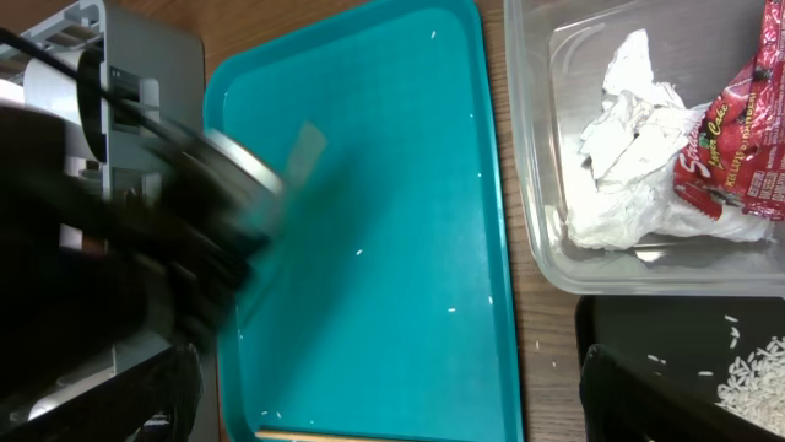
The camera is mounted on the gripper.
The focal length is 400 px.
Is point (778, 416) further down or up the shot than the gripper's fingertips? down
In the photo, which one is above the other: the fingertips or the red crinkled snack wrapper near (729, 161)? the red crinkled snack wrapper near (729, 161)
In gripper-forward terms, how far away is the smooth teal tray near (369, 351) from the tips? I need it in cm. around 20 centimeters
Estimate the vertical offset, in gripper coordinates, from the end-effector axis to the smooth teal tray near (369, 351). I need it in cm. down by 18 centimeters
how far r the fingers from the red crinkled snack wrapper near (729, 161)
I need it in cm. around 21 centimeters
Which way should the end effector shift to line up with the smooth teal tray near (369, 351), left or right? left
